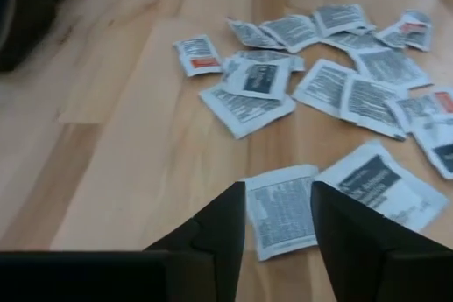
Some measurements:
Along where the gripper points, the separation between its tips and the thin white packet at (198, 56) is 15.9 cm.
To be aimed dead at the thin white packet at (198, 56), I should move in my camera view up.
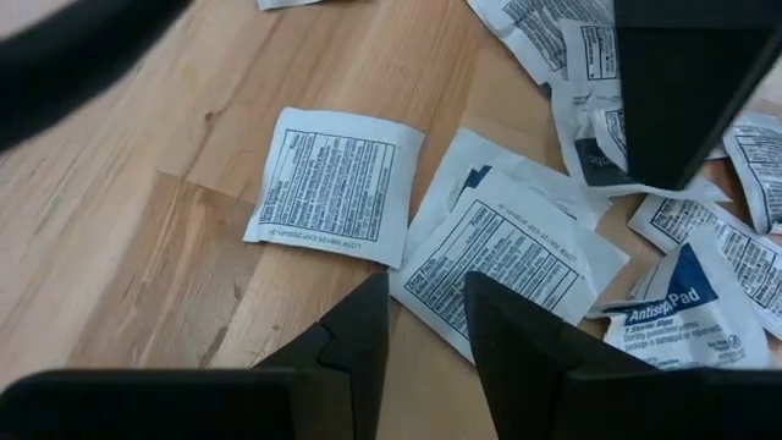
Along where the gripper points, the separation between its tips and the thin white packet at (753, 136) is 5.4 cm.
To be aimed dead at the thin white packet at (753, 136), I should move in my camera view up.
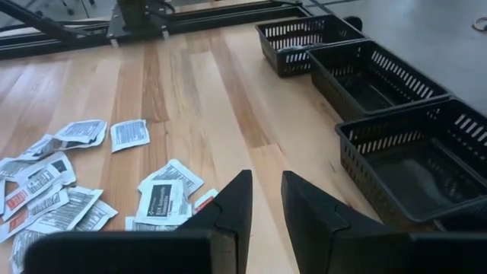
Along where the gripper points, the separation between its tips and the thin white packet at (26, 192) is 13.1 cm.
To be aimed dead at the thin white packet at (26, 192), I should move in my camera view down.
